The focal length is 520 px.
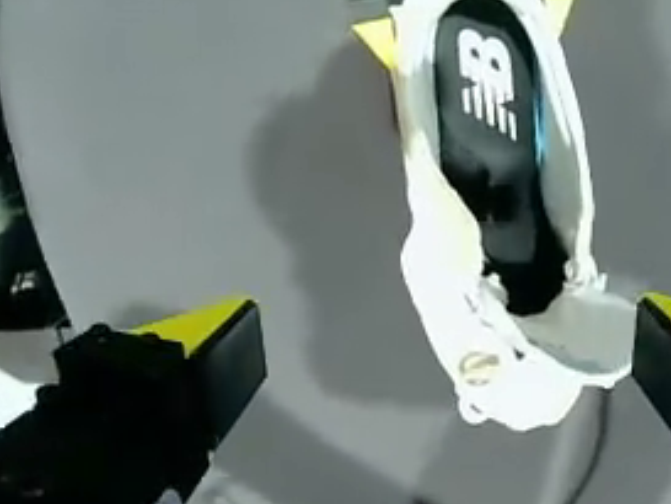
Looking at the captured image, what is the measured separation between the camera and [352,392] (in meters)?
0.383

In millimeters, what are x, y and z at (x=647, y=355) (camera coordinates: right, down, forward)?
(68, 27, 102)

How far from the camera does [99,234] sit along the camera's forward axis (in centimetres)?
38.2

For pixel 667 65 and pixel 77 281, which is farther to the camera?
pixel 77 281

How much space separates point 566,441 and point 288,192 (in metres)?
0.284

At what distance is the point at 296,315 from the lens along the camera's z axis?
369mm

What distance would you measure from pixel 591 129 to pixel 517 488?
30.2 centimetres

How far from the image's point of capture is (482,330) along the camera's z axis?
10.58 inches

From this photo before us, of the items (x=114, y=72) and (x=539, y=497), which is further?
(x=539, y=497)

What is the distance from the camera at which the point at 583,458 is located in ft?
1.230

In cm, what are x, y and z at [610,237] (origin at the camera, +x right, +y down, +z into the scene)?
(17.8, -0.3, 30.9)

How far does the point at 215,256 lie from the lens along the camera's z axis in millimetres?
365

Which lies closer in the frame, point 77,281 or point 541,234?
point 541,234

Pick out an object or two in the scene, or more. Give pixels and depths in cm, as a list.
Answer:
- insole (487, 79): 25.3 cm

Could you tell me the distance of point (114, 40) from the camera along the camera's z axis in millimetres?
329

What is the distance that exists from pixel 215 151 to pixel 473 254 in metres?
0.186

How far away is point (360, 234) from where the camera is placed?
0.339 m

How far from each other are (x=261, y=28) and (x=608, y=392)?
357 millimetres
